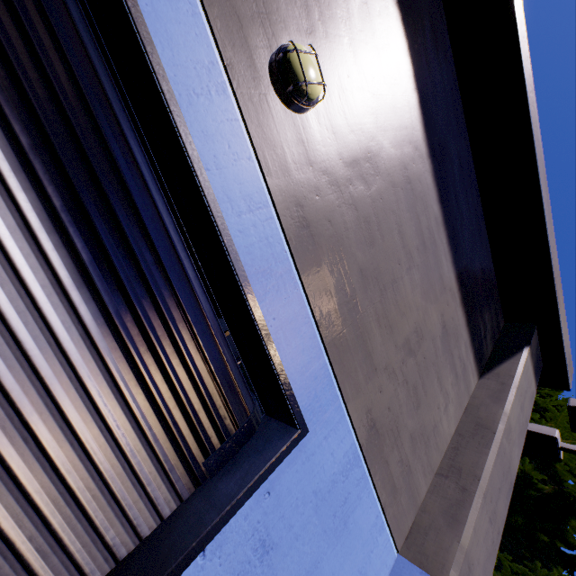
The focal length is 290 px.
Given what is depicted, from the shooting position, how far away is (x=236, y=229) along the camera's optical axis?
6.28 ft

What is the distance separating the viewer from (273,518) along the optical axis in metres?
1.97

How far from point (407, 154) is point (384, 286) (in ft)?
5.86

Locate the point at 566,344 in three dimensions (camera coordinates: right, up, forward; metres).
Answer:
(5.51, -1.11, 5.70)

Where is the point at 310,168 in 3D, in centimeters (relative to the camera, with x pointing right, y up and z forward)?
(18, 100, 241)

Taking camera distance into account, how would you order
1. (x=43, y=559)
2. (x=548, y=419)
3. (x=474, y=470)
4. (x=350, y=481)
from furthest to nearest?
(x=548, y=419) > (x=474, y=470) > (x=350, y=481) > (x=43, y=559)

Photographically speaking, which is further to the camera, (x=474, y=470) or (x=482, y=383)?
(x=482, y=383)

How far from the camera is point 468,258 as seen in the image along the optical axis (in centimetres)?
480

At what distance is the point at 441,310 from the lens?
3980 mm

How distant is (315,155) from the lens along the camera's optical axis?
2469 mm

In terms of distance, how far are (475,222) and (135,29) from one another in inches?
217

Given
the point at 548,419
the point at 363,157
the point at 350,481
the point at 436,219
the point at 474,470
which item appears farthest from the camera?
the point at 548,419

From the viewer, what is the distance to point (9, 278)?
1.43 meters

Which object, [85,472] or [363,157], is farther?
[363,157]

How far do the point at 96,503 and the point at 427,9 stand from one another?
265 inches

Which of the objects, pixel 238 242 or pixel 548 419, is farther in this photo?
pixel 548 419

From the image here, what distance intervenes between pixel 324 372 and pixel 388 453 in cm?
133

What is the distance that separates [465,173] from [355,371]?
434 cm

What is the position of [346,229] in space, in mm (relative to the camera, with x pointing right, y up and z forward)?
(542, 542, 2688)

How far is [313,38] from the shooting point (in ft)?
8.34

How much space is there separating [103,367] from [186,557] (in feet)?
3.75

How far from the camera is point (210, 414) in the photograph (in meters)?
2.07

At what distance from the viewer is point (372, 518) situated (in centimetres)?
269
